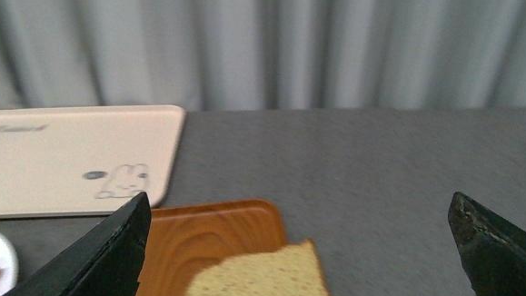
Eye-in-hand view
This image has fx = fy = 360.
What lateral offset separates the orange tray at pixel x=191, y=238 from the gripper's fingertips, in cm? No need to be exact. 10 centimetres left
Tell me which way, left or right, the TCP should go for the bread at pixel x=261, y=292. Left
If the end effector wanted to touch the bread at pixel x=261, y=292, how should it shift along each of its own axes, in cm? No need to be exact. 1 centimetre left, then 25 centimetres down, then 14 centimetres forward
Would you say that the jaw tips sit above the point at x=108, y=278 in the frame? Yes
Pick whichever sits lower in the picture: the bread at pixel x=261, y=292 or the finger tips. The bread at pixel x=261, y=292
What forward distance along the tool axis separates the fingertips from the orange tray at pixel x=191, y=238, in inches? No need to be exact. Approx. 9 inches
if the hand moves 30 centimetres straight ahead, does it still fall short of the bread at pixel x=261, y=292 No
